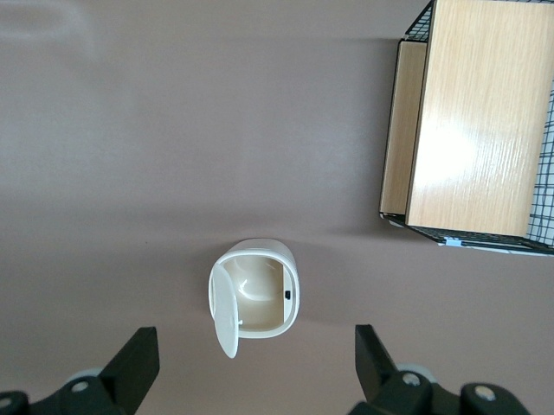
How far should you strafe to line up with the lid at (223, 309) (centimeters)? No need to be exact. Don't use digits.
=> Left seven centimetres
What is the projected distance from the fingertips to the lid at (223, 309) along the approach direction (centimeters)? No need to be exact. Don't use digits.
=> Thirty centimetres
